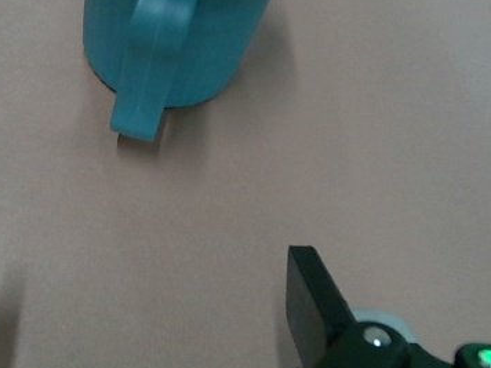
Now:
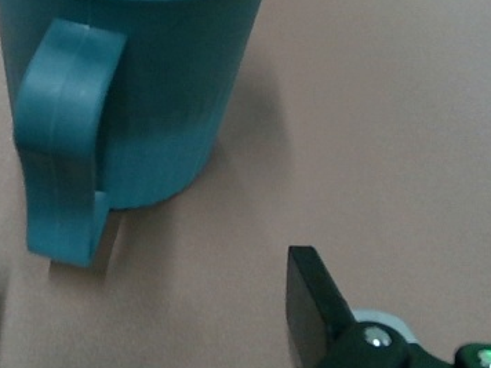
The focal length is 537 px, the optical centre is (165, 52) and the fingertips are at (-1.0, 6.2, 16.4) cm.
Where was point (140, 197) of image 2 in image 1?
[184, 99]
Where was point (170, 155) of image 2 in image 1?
[210, 69]
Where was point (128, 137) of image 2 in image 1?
[188, 51]
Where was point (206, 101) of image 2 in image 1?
[242, 29]
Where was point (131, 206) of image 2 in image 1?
[177, 105]
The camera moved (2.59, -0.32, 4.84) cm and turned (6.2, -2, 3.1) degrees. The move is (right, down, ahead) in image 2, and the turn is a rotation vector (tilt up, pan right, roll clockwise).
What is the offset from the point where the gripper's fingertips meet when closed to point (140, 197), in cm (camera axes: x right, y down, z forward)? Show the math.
In image 1: (184, 99)
Lens distortion: small
Corrected for the turn = (184, 99) rotated by (-6.2, 2, -3.1) degrees = (207, 157)
Disparity in x = 207 - 140 = 67 px
Pixels from centre = 207 - 165 = 42 px
Depth = (focal length * move right - pixels from centre * move ahead) / disparity = (537 * 2.59 - 42 * 4.84) / 67 = (1390.83 - 203.28) / 67 = 1187.55 / 67 = 17.7 cm
Right of the camera = (x - centre x) * depth / focal length = (140 - 165) * 17.7 / 537 = -0.8 cm
Down from the camera = (y - centre y) * depth / focal length = (197 - 52) * 17.7 / 537 = 4.8 cm
Offset = (right, down, depth) - fingertips = (-0.8, 4.8, 17.7) - (-1.0, 6.2, 16.4) = (0.2, -1.4, 1.3) cm
Between the fingers? maybe
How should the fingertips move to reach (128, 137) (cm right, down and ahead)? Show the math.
In image 1: (188, 51)
Lens distortion: small
Corrected for the turn = (188, 51) rotated by (-6.2, 2, -3.1) degrees = (208, 108)
Disparity in x = 208 - 128 = 80 px
Pixels from centre = 208 - 165 = 43 px
Depth = (focal length * move right - pixels from centre * move ahead) / disparity = (537 * 2.59 - 43 * 4.84) / 80 = (1390.83 - 208.12) / 80 = 1182.71 / 80 = 14.8 cm
Right of the camera = (x - centre x) * depth / focal length = (128 - 165) * 14.8 / 537 = -1.0 cm
Down from the camera = (y - centre y) * depth / focal length = (137 - 52) * 14.8 / 537 = 2.3 cm
Offset = (right, down, depth) - fingertips = (-1.0, 2.3, 14.8) - (-1.0, 6.2, 16.4) = (0.0, -3.9, -1.6) cm
Between the fingers? no
